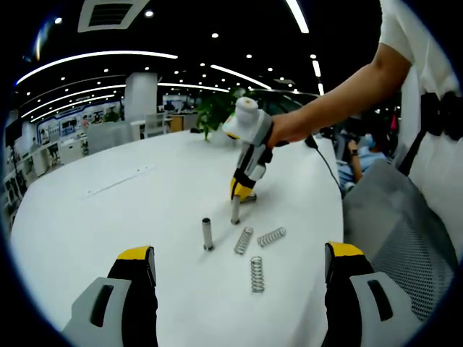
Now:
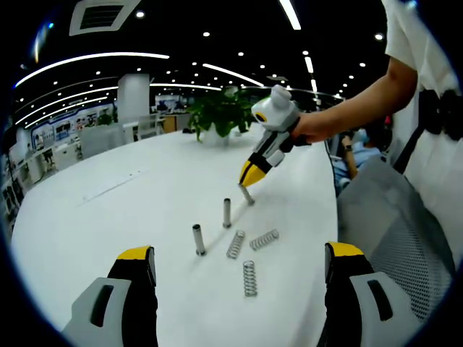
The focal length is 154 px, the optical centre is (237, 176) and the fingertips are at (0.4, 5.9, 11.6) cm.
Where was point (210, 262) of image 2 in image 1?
[217, 258]
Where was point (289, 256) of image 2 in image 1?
[294, 254]
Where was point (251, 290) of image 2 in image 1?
[258, 286]
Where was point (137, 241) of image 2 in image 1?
[141, 236]
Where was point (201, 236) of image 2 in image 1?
[210, 230]
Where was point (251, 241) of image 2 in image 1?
[259, 237]
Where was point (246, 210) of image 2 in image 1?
[253, 207]
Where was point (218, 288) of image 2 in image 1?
[225, 283]
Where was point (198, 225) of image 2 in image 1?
[208, 219]
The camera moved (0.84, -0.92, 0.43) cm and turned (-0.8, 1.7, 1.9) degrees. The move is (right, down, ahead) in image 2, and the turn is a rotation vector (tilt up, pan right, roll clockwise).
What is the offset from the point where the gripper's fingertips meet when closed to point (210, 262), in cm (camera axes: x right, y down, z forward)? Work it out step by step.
In image 1: (217, 258)
Lens distortion: too large to triangulate
Depth ≈ 19.9 cm
Right of the camera ≈ -4.0 cm
Down from the camera ≈ 12.7 cm
Offset = (right, down, depth) - fingertips = (-4.0, 12.7, 19.9) - (0.4, 5.9, 11.6) = (-4.4, 6.8, 8.3) cm
Is that point where the fingertips would close? no
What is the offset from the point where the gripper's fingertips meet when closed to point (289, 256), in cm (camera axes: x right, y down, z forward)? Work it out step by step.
In image 1: (294, 254)
Lens distortion: too large to triangulate
Depth ≈ 21.0 cm
Right of the camera ≈ 8.2 cm
Down from the camera ≈ 12.7 cm
Offset = (right, down, depth) - fingertips = (8.2, 12.7, 21.0) - (0.4, 5.9, 11.6) = (7.8, 6.8, 9.4) cm
Is that point where the fingertips would close? no
